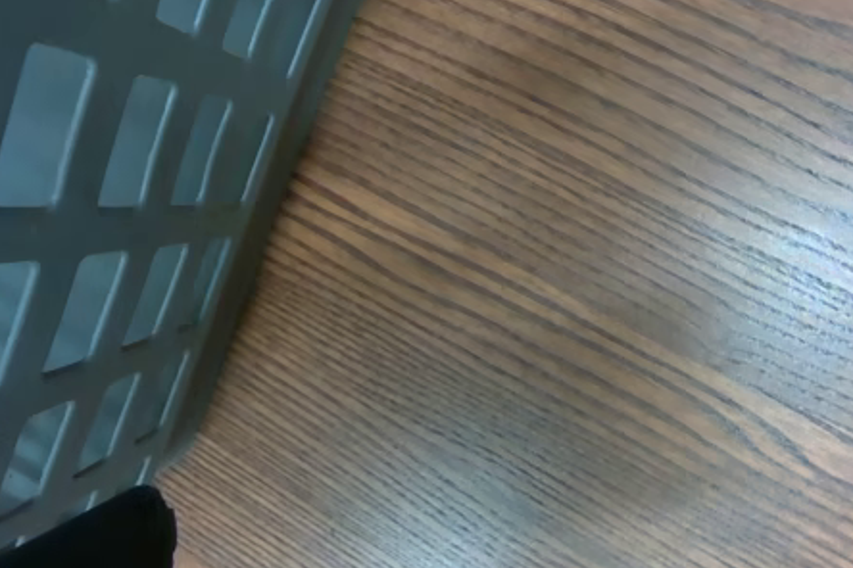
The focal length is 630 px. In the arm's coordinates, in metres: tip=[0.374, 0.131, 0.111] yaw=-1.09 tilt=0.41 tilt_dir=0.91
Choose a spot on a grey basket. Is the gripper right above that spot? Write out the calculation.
Grey basket: at (106, 79)
Spot straight below the gripper: (564, 373)
Error right in the picture ≈ -0.084 m
Error up in the picture ≈ 0.074 m
Picture right, in the arm's axes = (cos(yaw), sin(yaw)) = (cos(-1.09), sin(-1.09)) = (0.462, -0.887)
Picture up, in the arm's axes = (-sin(yaw), cos(yaw)) = (0.887, 0.462)
Move = error right × picture right + error up × picture up = -0.084 × (0.462, -0.887) + 0.074 × (0.887, 0.462) = (0.027, 0.109) m
Goal = tip + move = (0.374, 0.131) + (0.027, 0.109) = (0.401, 0.240) m
Length of the move = √(0.027² + 0.109²) = 0.112 m
Lined up (within 0.02 m)? 0.112 ≥ 0.02, so no
